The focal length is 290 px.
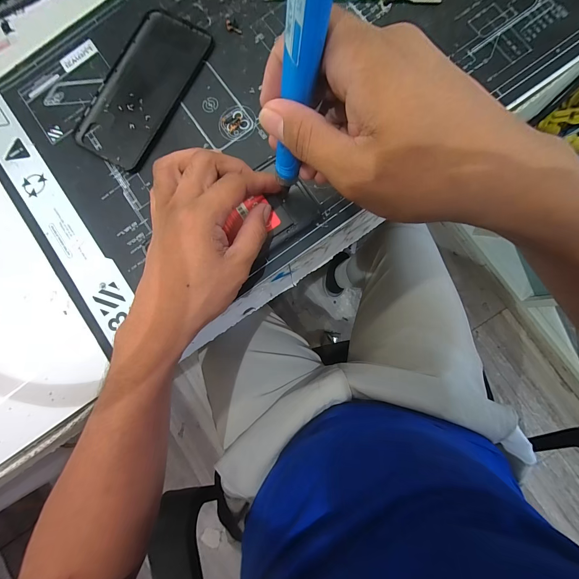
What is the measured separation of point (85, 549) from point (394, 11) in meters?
0.523

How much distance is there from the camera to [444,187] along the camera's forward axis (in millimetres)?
133

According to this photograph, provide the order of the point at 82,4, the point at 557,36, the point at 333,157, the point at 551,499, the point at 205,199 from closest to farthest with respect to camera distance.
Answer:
the point at 333,157 → the point at 205,199 → the point at 557,36 → the point at 82,4 → the point at 551,499

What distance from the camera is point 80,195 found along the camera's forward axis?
287 mm

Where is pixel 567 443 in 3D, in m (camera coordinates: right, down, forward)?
(0.356, 0.198, 0.368)

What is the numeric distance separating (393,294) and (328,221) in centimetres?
26.1

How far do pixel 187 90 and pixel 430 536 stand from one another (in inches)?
16.68

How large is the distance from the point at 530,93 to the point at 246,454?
0.493m

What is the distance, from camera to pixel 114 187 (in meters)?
0.284

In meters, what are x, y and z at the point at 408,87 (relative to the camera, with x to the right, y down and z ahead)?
(0.049, -0.083, 0.122)

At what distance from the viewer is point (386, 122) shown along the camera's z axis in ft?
0.417

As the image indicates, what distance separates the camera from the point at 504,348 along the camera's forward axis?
3.273 ft

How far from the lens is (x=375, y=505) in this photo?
222mm

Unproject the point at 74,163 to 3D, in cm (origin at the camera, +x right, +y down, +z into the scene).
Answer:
(-21.3, -12.5, 29.0)

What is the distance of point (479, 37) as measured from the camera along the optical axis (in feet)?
0.915

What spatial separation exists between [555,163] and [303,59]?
0.121 meters

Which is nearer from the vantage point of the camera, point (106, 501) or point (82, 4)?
point (106, 501)

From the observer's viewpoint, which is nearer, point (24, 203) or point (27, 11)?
point (24, 203)

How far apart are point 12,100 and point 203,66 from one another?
20.7 centimetres

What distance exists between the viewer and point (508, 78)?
272 mm

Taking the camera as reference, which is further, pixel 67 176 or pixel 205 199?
pixel 67 176

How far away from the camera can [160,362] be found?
0.205 metres

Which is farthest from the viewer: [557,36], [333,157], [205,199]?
[557,36]
